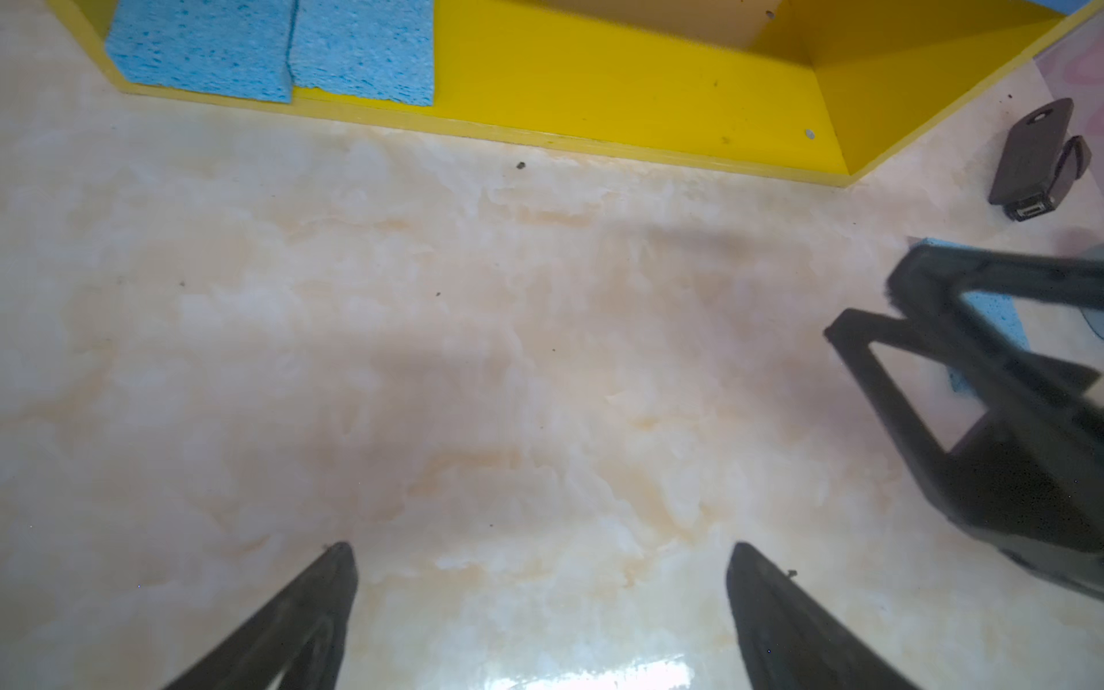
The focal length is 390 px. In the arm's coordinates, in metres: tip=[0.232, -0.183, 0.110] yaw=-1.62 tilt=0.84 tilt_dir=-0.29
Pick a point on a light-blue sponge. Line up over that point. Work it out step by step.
Light-blue sponge: at (991, 305)
Where the gripper would land: (479, 529)
Offset right in the picture ≈ 0.118 m
Offset up in the picture ≈ 0.060 m
Picture right, in the arm's axes = (cos(yaw), sin(yaw)) = (cos(-1.62), sin(-1.62)) = (-0.049, -0.999)
Picture up, in the arm's axes = (-sin(yaw), cos(yaw)) = (0.999, -0.049)
Move = offset right · picture right + offset up · picture up = 0.118 · (-0.049, -0.999) + 0.060 · (0.999, -0.049) = (0.054, -0.121) m
New position = tip + move = (0.232, -0.183) + (0.054, -0.121) = (0.286, -0.304) m
Length of the move = √(0.054² + (-0.121)²) = 0.133 m
Lined up already (within 0.02 m)? 0.133 ≥ 0.02, so no
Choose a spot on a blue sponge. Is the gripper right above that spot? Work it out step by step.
Blue sponge: at (213, 46)
Where the gripper would land: (479, 529)
Offset right in the picture ≈ -0.150 m
Offset up in the picture ≈ 0.220 m
Picture right, in the arm's axes = (cos(yaw), sin(yaw)) = (cos(-1.62), sin(-1.62)) = (-0.049, -0.999)
Picture up, in the arm's axes = (-sin(yaw), cos(yaw)) = (0.999, -0.049)
Move = offset right · picture right + offset up · picture up = -0.150 · (-0.049, -0.999) + 0.220 · (0.999, -0.049) = (0.227, 0.139) m
New position = tip + move = (0.232, -0.183) + (0.227, 0.139) = (0.459, -0.044) m
Length of the move = √(0.227² + 0.139²) = 0.266 m
Lined up (within 0.02 m)? 0.266 ≥ 0.02, so no
